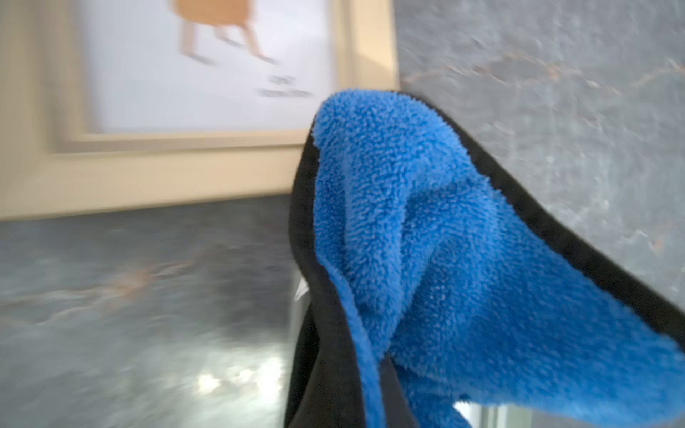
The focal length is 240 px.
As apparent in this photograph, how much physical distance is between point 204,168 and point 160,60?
4.2cm

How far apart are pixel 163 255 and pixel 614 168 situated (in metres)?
0.31

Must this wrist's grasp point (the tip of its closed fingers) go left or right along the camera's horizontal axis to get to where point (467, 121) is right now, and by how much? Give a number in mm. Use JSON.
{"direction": "right", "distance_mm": 75}

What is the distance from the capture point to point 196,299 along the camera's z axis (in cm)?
10.7

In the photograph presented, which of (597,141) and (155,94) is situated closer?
(155,94)

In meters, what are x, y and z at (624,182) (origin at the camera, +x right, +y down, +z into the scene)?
(0.226, -0.021, 0.193)

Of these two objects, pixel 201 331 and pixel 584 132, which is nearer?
pixel 201 331

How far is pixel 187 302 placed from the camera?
0.11 m

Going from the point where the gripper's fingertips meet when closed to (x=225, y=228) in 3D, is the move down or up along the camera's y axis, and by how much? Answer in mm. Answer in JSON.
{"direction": "up", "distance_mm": 43}

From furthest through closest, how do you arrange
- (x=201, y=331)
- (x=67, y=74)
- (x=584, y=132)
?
(x=584, y=132) → (x=201, y=331) → (x=67, y=74)

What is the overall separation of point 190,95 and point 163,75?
11 millimetres

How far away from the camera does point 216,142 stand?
0.299 ft

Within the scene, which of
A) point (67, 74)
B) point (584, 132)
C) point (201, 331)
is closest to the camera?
point (67, 74)

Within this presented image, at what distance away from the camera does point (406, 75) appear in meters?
0.13

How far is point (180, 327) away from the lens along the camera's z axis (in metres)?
0.10

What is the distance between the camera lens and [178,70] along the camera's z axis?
0.09m

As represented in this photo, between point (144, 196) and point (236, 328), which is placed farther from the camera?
point (236, 328)

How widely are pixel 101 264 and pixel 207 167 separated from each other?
5.9 cm

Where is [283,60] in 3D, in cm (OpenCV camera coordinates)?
(-2.6, -6.1, 10.4)

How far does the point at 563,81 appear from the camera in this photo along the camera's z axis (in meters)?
0.17

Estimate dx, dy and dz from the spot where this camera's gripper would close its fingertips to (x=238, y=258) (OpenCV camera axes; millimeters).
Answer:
(-49, -30, 16)

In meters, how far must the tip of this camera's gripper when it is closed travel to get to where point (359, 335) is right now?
0.04

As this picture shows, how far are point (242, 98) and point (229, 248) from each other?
6.1 cm

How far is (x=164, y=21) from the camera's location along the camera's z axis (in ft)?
0.30

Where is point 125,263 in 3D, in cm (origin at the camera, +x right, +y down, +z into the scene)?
(-9.0, 2.0, 9.9)

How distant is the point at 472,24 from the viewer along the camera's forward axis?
144mm

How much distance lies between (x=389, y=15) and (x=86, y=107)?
0.12 metres
